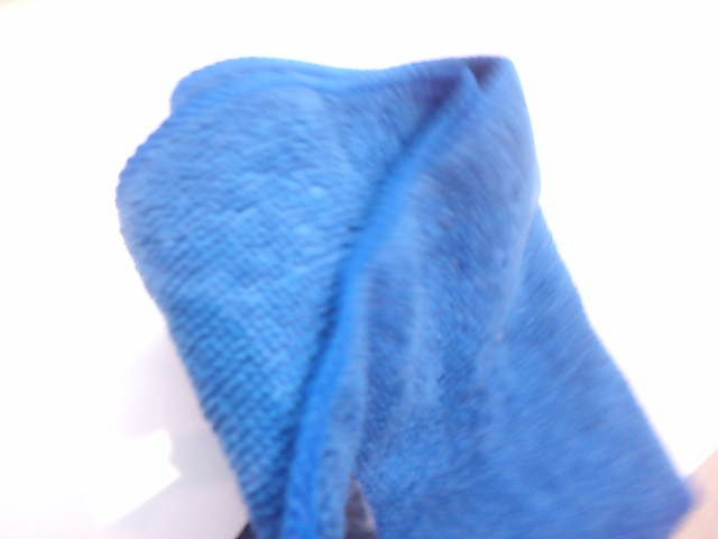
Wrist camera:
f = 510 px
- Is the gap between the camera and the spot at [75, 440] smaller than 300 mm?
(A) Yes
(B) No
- A
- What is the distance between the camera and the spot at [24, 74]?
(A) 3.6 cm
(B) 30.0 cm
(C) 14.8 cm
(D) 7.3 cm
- C
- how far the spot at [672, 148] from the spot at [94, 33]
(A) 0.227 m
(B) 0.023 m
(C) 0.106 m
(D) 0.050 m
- A
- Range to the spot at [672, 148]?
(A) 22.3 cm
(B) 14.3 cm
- A
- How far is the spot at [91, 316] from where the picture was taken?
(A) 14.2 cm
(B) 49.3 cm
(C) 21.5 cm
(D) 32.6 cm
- A
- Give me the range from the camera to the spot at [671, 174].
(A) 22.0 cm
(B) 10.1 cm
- A
